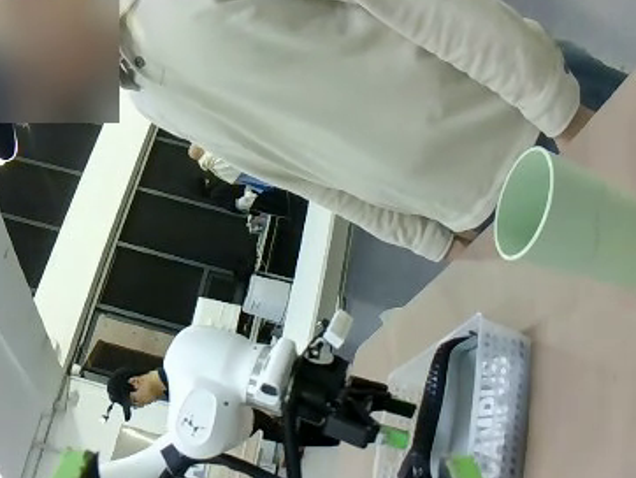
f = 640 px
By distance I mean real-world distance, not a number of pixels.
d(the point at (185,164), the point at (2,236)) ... 249 cm.
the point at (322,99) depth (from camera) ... 82 cm.
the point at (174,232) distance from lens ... 575 cm.
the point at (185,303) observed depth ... 579 cm.
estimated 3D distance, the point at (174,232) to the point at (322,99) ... 511 cm.
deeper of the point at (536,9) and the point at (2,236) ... The point at (2,236).
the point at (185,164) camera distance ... 574 cm.
